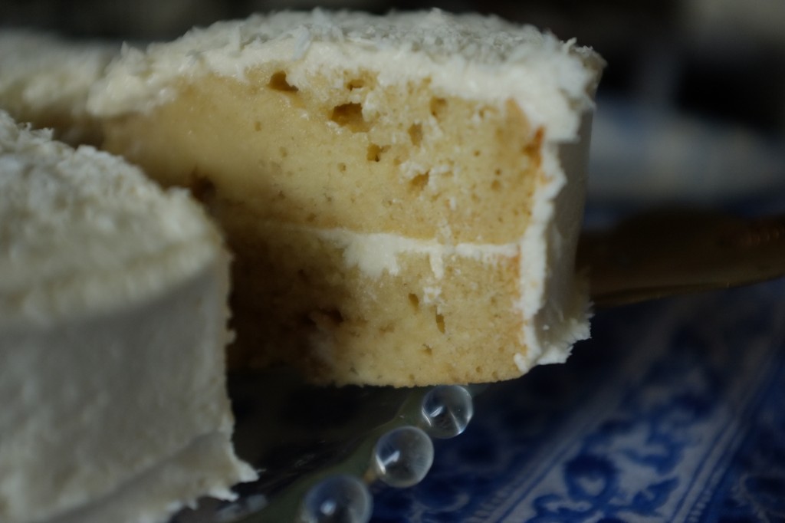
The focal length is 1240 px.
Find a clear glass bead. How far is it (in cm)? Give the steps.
Position in the image: (402, 456)
Edge pixels: (380, 479), (427, 434)
Size in pixels = √((427 − 380)² + (479 − 434)²) = 65 px
Real size ≈ 1.3 cm
Depth = focal length × real size / size in pixels = 1240 × 1.3 / 65 = 24.8 cm
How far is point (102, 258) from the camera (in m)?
0.226
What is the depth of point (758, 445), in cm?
29.4
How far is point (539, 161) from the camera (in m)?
0.254
